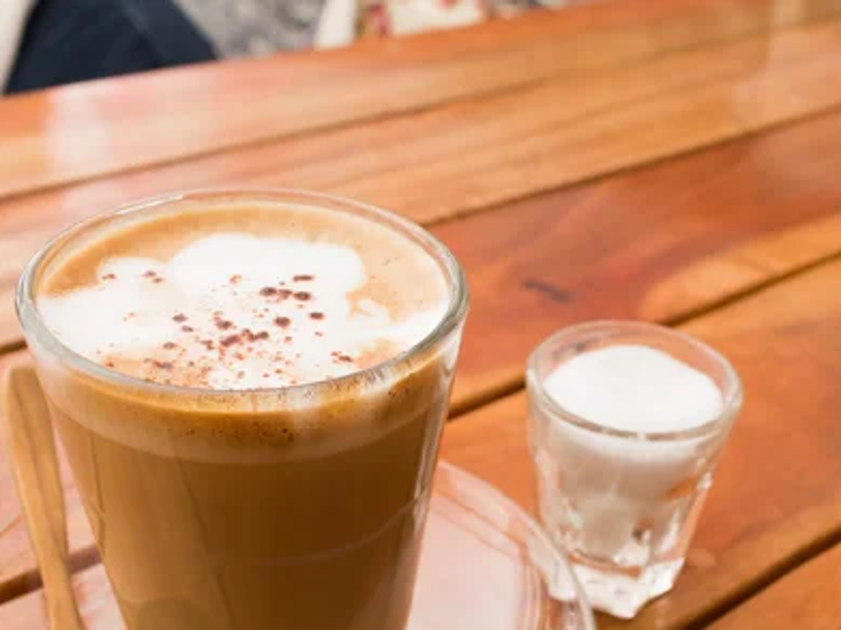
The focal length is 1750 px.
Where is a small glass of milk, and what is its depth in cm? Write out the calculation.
Pixel: (627, 451)
Edges: (618, 616), (633, 322)
Span in the image = sqrt((633 - 618)**2 + (616 - 322)**2) = 294 px
Actual span ~ 6.8 cm
Depth = focal length * actual span / span in the image = 1750 * 6.8 / 294 = 40.5 cm
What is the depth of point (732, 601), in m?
0.398
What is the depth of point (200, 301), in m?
0.344
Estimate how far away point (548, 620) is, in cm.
38.7
